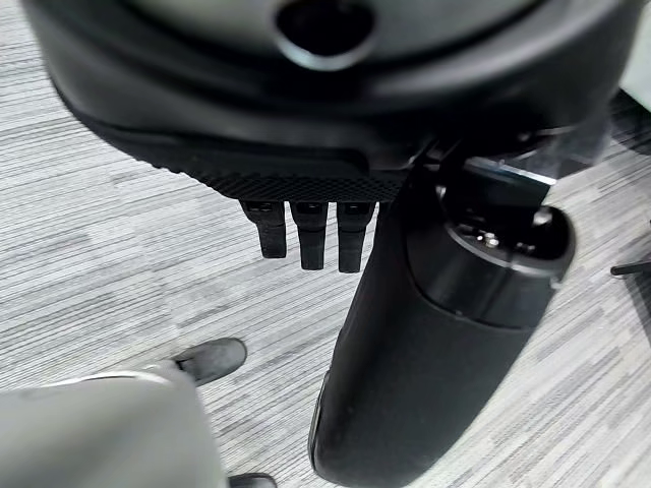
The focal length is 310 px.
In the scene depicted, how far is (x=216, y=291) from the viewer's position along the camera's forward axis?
54.9 cm

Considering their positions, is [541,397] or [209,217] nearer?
[209,217]

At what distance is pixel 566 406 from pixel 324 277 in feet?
2.327

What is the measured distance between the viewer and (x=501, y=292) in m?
0.048

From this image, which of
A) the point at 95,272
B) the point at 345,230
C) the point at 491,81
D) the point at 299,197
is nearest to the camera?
the point at 491,81

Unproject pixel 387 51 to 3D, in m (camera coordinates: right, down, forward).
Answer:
(0.006, -0.027, 0.041)

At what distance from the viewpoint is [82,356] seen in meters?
0.486

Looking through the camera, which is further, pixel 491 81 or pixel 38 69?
pixel 38 69

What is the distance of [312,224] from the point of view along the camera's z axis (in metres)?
0.154

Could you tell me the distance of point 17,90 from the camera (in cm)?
50.1

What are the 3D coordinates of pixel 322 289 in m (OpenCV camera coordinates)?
(-0.033, 0.066, 0.611)

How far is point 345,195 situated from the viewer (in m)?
0.080

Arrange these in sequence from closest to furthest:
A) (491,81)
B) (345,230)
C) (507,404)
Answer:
1. (491,81)
2. (345,230)
3. (507,404)

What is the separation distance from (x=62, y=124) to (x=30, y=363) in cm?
38.5

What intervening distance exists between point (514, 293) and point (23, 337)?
66.8cm

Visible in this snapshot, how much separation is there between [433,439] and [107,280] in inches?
23.33

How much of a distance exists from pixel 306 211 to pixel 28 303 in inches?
22.83

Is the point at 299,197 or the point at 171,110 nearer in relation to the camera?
the point at 171,110

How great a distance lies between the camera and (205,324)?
53.8cm

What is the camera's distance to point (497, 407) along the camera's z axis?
705mm

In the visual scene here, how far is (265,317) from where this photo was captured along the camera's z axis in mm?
571

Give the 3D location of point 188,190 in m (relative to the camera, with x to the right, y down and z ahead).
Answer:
(-0.270, -0.117, 0.556)

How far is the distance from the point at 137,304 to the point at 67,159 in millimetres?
267
